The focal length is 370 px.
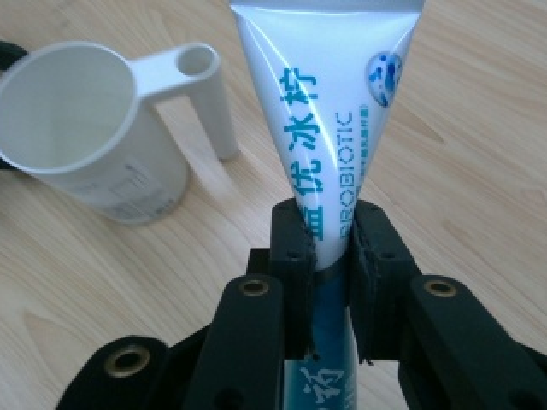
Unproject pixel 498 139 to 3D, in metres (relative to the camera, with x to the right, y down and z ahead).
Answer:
(0.167, -0.049, 0.267)

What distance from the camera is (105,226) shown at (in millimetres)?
269

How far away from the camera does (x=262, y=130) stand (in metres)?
0.285

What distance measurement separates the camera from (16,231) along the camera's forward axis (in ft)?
0.899

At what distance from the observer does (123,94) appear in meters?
0.211

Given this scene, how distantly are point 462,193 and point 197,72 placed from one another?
0.631 ft

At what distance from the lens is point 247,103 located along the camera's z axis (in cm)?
29.4

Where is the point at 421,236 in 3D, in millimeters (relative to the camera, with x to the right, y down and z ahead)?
(100, 21, 247)

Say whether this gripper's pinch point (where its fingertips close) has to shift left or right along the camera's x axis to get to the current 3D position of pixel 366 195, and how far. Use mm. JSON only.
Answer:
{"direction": "right", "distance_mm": 52}

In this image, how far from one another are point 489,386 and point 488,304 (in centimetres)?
21.6

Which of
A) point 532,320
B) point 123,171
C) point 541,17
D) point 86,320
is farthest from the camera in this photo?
point 541,17

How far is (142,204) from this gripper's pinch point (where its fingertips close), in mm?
152

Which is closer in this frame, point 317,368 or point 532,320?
point 317,368

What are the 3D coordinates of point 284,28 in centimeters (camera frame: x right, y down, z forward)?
(0.2, -3.5, 7.3)

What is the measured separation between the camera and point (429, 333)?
60 mm

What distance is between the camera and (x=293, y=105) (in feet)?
0.253

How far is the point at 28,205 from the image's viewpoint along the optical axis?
280mm

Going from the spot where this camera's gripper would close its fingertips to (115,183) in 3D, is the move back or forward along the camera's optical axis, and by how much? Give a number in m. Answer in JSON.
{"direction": "forward", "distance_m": 0.086}

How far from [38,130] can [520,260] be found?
306 millimetres

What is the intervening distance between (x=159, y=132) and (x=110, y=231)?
0.096m

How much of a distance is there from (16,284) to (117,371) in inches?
10.12

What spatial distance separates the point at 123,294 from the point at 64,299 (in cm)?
4.1

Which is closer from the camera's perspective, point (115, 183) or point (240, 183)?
point (115, 183)

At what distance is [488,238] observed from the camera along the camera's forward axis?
242 millimetres

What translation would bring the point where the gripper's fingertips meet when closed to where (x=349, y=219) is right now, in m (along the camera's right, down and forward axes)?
(0.004, -0.003, -0.025)

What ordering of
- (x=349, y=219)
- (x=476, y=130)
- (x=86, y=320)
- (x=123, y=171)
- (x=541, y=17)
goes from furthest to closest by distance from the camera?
(x=541, y=17)
(x=476, y=130)
(x=86, y=320)
(x=123, y=171)
(x=349, y=219)

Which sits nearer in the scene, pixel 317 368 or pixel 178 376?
pixel 178 376
